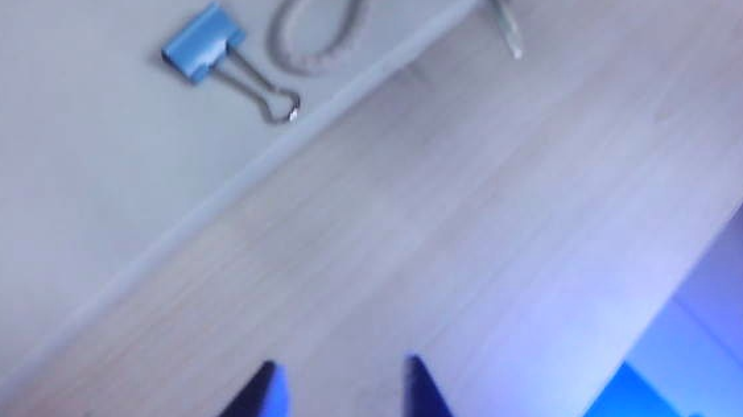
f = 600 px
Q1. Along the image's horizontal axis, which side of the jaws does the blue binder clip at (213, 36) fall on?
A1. left

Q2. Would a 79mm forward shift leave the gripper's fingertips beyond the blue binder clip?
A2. nope

